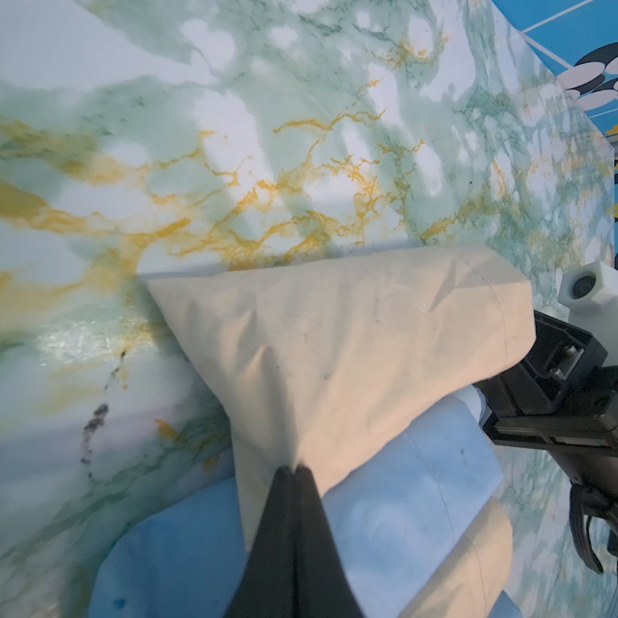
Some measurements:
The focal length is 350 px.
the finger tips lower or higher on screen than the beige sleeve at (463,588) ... higher
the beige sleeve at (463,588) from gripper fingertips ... 4.7 in
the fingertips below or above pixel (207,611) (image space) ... above
